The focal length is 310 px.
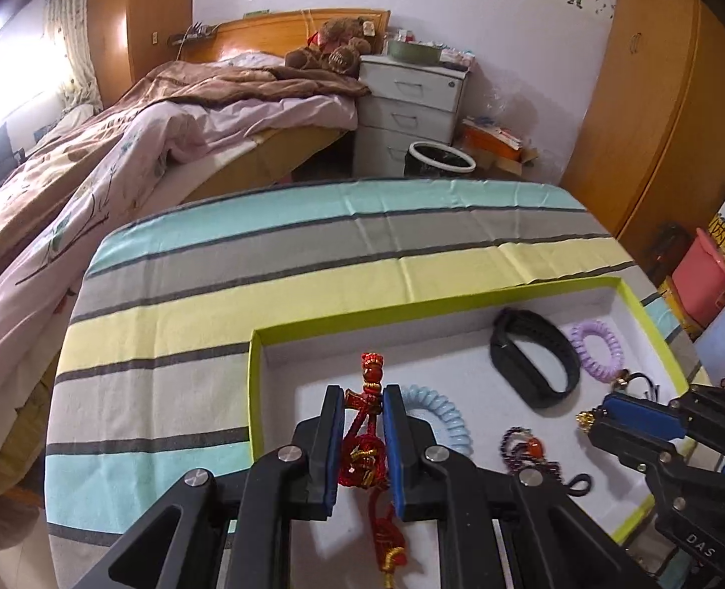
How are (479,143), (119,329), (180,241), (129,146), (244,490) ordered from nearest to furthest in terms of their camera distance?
(244,490) → (119,329) → (180,241) → (129,146) → (479,143)

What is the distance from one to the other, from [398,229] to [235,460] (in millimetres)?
201

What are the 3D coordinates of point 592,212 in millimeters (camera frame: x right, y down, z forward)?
(853, -323, 884)

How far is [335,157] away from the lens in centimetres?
128.2

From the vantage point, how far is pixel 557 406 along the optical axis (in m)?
0.15

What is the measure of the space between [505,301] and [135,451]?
0.734 ft

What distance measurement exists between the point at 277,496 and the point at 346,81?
1242mm

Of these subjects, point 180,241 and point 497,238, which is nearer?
point 180,241

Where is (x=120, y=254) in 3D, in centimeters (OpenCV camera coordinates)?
(-21.1, -3.9, 20.6)

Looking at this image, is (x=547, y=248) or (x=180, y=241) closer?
(x=180, y=241)

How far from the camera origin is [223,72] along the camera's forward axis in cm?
96.5

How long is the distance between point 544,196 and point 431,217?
191 mm

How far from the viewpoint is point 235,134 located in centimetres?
65.5

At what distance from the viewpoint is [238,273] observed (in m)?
0.20

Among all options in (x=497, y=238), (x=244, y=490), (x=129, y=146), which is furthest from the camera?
(x=129, y=146)

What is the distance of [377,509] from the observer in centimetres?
10.6

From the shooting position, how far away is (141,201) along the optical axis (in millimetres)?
451

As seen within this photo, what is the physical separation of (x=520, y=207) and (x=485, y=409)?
0.24 m

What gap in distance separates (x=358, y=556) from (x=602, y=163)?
1325mm

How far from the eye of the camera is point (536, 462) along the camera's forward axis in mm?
115

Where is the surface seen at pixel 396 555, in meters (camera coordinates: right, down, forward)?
(0.012, 0.093, 0.080)

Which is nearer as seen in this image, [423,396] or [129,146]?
[423,396]

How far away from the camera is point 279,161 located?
2.693 ft
